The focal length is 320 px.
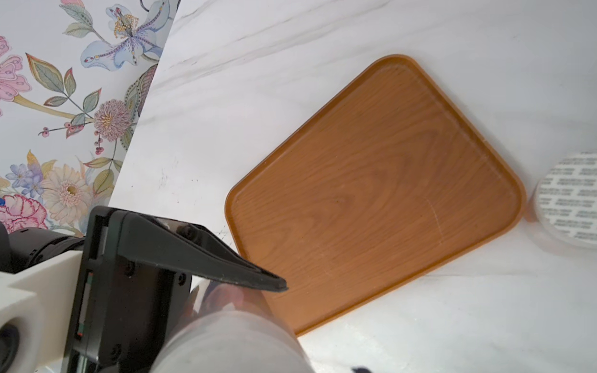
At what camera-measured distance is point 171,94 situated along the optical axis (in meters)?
0.631

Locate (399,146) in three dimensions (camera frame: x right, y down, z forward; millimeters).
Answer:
(107, -41, 392)

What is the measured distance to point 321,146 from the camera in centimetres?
43.8

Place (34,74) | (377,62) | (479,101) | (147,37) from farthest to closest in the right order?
1. (147,37)
2. (34,74)
3. (377,62)
4. (479,101)

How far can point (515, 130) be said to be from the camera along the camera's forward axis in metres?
0.349

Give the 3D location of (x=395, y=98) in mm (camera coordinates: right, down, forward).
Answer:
(105, -92, 404)

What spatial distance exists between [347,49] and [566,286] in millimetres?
324

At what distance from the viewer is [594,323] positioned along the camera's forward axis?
298 millimetres

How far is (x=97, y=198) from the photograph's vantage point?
731 mm

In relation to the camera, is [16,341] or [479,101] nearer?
[16,341]

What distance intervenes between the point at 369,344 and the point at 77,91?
2.313ft

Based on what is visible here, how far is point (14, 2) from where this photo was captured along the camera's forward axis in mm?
499

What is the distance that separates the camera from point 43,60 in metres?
0.559

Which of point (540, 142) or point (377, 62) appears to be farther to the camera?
point (377, 62)

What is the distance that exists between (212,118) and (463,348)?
460mm

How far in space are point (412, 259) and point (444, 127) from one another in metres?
0.132

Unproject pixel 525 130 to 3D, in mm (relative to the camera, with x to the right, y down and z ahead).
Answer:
(201, -46, 346)

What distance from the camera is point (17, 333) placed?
0.279 feet

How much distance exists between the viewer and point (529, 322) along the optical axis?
314mm

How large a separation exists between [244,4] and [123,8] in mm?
295

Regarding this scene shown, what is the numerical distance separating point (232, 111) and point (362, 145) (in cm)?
23.6

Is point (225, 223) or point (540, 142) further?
point (225, 223)

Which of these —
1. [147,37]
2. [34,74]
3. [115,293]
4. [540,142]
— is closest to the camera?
[115,293]
